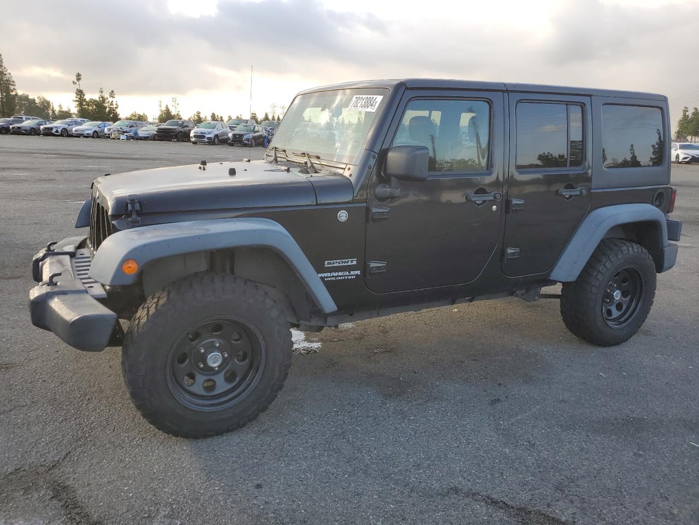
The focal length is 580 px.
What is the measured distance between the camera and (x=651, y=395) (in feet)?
12.6

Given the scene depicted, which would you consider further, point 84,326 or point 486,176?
point 486,176

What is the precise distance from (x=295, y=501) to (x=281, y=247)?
126 cm

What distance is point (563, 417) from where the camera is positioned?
3496 millimetres

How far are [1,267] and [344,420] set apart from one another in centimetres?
452

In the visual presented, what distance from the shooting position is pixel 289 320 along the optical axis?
345 centimetres

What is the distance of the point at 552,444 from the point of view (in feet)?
10.5

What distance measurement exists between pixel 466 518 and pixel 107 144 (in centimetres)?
3323

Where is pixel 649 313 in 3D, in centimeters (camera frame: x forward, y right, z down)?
(507, 263, 44)

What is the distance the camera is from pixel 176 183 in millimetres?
3338

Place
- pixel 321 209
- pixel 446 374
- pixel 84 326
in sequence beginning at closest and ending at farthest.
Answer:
pixel 84 326 → pixel 321 209 → pixel 446 374

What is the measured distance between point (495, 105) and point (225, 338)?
231 cm

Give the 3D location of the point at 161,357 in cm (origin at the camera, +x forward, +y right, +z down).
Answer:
(288, -94, 48)

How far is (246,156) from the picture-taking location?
24188 mm

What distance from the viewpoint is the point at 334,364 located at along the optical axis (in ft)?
13.5

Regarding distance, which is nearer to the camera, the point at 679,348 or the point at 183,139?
the point at 679,348

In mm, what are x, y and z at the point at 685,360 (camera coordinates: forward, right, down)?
(4441, 2585, 751)

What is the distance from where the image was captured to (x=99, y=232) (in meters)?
3.62

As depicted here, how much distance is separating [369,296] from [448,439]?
0.97 meters

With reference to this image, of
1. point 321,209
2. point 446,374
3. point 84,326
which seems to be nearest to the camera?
point 84,326

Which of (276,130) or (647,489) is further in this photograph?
(276,130)

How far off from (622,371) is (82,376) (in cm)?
374

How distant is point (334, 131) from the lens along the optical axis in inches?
150
